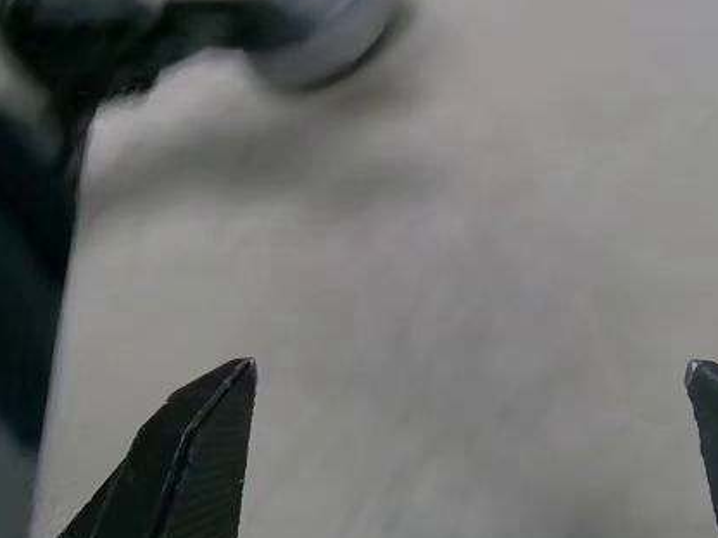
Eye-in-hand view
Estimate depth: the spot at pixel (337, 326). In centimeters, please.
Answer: 24.1 cm
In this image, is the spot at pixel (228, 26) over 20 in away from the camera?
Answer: no
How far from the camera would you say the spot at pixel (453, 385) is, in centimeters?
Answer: 19.9 cm
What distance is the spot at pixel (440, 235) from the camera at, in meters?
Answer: 0.249 m
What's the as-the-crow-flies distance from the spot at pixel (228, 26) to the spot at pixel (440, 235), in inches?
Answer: 5.0 in
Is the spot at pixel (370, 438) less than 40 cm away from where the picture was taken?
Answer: yes
